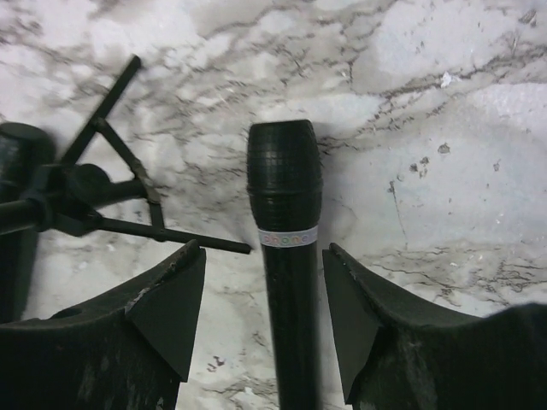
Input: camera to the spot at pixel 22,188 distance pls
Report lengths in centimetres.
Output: 26.2 cm from the camera.
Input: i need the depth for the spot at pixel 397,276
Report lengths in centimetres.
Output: That's 21.4 cm.
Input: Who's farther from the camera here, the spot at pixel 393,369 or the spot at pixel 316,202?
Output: That would be the spot at pixel 316,202.
